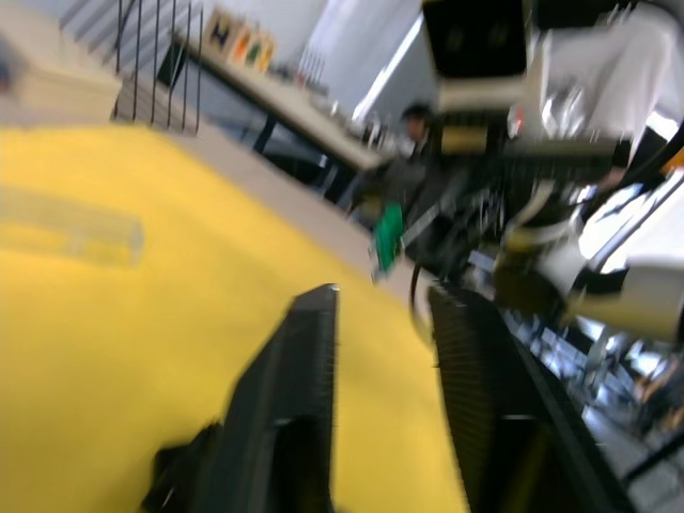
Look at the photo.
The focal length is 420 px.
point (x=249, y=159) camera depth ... 71.0cm
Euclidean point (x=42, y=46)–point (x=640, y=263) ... 60.8cm
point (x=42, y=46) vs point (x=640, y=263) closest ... point (x=640, y=263)
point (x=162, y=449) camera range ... 21.2cm
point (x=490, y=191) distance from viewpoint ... 19.0cm
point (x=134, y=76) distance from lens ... 67.5cm
